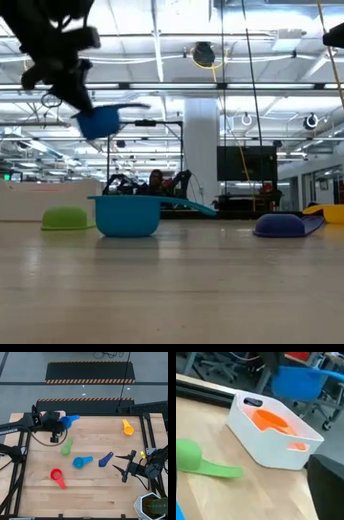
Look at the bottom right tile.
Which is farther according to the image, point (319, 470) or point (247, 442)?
point (247, 442)

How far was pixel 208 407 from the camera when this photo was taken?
0.718m

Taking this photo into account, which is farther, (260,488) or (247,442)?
(247,442)

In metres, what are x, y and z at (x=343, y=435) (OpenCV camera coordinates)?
(1.121, -0.017, 4.310)

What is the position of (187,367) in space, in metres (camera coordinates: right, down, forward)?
(-0.870, -0.826, 3.421)

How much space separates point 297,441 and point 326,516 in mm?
471

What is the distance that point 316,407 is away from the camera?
14.424 ft

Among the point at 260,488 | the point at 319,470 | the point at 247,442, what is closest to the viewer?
the point at 319,470

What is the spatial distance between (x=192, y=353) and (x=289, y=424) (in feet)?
9.621

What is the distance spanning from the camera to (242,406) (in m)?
0.650

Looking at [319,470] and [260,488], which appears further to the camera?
[260,488]

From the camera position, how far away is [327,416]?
14.625 feet

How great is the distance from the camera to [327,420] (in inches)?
169.26

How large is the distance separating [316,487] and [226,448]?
476 mm

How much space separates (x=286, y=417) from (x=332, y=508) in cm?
59.1

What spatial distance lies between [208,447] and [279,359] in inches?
8.20

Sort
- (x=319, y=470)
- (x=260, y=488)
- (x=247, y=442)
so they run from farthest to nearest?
(x=247, y=442) → (x=260, y=488) → (x=319, y=470)

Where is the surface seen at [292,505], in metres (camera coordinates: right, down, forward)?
(0.049, 0.112, 0.502)

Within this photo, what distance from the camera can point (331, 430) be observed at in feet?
13.876

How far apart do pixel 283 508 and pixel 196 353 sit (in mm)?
3136

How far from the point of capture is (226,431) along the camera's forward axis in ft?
2.089

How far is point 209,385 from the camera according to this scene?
32.75 inches

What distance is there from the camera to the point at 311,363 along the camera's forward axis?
384.5 centimetres
